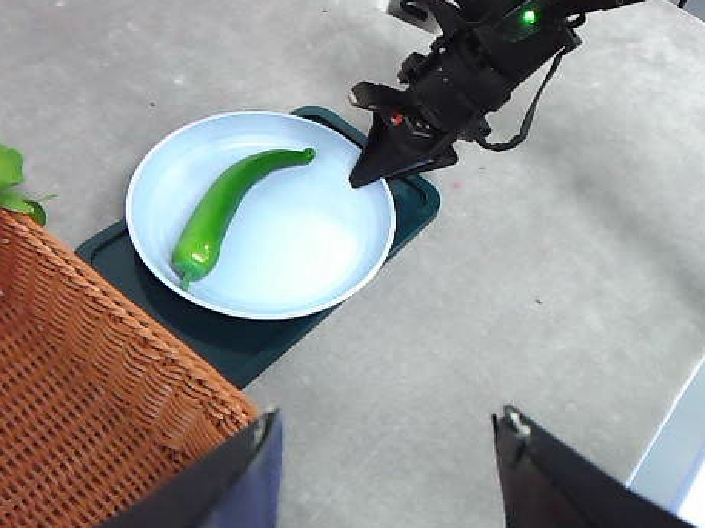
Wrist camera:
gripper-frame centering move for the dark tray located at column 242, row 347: Left: 10.5 centimeters, down: 13.7 centimeters.
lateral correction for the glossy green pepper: Left: 13.8 centimeters.
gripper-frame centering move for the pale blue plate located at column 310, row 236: Left: 6.6 centimeters, down: 8.3 centimeters.
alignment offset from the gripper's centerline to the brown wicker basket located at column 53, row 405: Left: 20.8 centimeters, down: 14.6 centimeters.
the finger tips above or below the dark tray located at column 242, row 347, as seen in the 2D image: Below.
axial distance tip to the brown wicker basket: 26.4 centimeters.
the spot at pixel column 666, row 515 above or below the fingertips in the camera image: Below.
